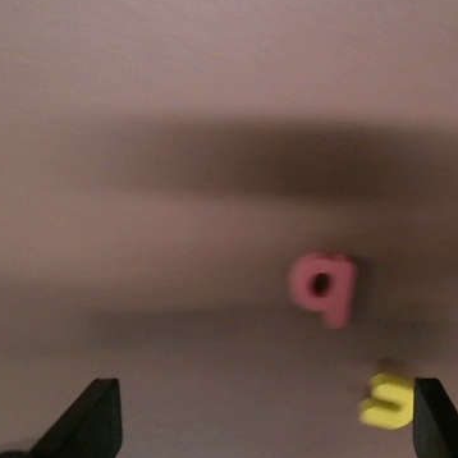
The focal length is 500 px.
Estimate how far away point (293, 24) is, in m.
0.185
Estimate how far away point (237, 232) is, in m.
0.206
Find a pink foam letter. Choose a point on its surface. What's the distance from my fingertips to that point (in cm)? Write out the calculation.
Where the fingertips would meet: at (268, 388), depth ≈ 16.4 cm
Pink foam letter: at (323, 278), depth ≈ 21.4 cm
Ahead = object depth - fingertip depth = 21.4 - 16.4 = 5.0 cm
Right of the fingertips ≈ 2.0 cm
Down from the fingertips ≈ -2.9 cm
Distance = sqrt(ahead^2 + right^2 + down^2) = sqrt(5.0^2 + 2.0^2 + (-2.9)^2) = 6.1 cm
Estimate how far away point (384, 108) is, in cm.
19.6
